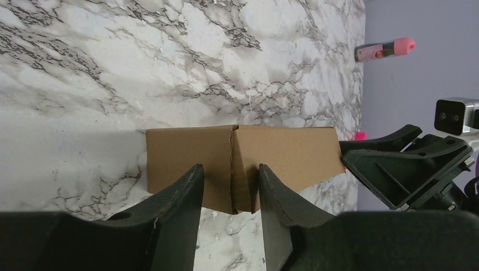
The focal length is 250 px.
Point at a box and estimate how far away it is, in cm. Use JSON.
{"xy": [300, 151], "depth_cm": 19.7}
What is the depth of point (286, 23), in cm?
36.7
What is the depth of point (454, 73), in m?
0.64
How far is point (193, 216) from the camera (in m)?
0.11
